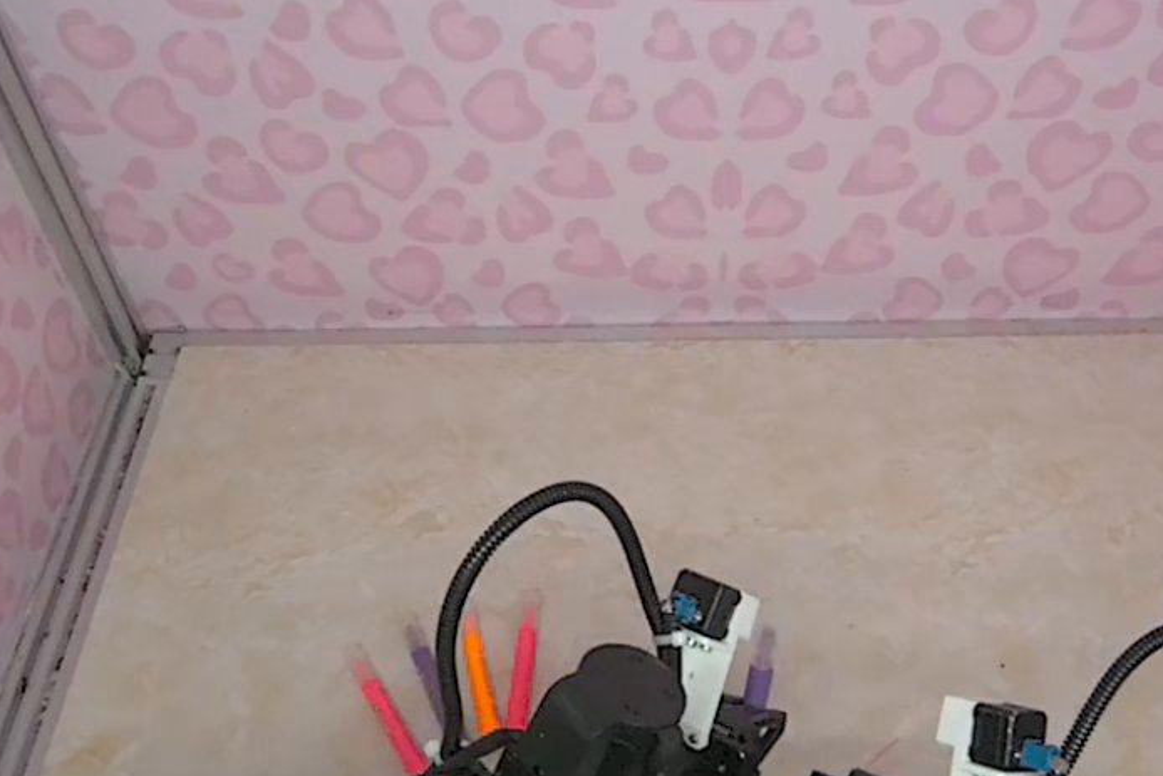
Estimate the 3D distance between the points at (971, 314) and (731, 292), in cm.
24.4
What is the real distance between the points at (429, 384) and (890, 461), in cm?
44.2
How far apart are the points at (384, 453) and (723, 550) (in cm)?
32.5
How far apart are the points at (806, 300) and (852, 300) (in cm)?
4.5
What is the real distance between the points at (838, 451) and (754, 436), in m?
0.079
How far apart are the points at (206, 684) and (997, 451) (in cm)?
70.7
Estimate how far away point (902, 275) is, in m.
1.225
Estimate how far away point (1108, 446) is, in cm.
114.7
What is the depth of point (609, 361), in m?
1.215
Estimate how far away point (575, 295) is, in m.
1.235
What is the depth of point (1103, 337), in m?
1.244
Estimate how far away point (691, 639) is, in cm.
68.7
